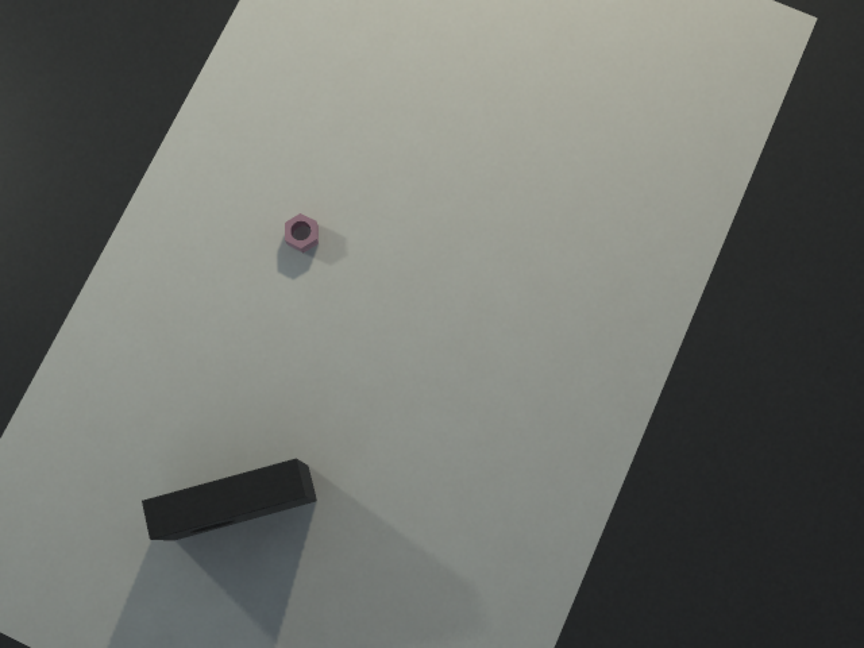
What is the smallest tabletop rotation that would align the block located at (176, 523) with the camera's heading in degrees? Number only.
78

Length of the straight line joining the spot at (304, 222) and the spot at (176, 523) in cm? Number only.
19.3

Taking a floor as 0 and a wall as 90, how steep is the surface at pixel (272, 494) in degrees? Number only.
0

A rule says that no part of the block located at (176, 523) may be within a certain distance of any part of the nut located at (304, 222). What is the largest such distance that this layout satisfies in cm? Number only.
12.9

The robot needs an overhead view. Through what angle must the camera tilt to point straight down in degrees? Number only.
12

